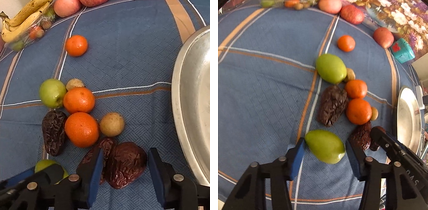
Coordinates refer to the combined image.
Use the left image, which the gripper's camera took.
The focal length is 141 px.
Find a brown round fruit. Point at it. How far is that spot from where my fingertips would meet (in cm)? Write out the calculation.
Where the fingertips would meet: at (125, 154), depth ~ 12.9 cm
Brown round fruit: at (112, 124), depth ~ 13.1 cm
Forward = object depth - fingertip depth = 13.1 - 12.9 = 0.2 cm
Right of the fingertips ~ -1.2 cm
Down from the fingertips ~ -2.8 cm
Distance = sqrt(forward**2 + right**2 + down**2) = sqrt(0.2**2 + (-1.2)**2 + (-2.8)**2) = 3.1 cm
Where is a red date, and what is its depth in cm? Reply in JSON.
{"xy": [126, 164], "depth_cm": 10.9}
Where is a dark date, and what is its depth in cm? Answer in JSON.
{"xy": [54, 132], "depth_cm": 14.6}
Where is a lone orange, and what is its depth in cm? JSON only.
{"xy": [76, 45], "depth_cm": 18.1}
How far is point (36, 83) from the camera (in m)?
0.217
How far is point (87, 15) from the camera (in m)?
0.237
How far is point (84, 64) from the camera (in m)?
0.191
